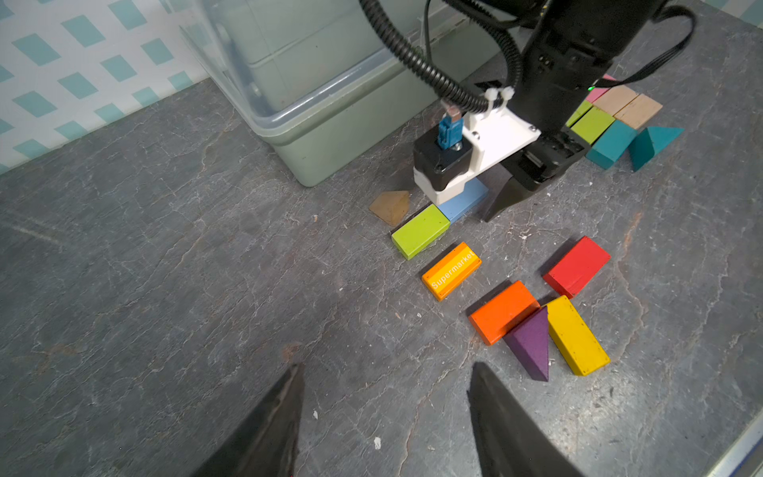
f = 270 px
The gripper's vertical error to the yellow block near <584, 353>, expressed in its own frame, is 10.6 cm down.
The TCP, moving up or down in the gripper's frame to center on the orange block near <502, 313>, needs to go 9.0 cm down.
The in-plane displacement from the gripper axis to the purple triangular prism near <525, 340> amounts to 12.1 cm to the right and 9.4 cm down.
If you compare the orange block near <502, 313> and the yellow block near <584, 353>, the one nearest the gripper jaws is the orange block.
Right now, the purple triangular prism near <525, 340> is 18.4 cm from the gripper tips.
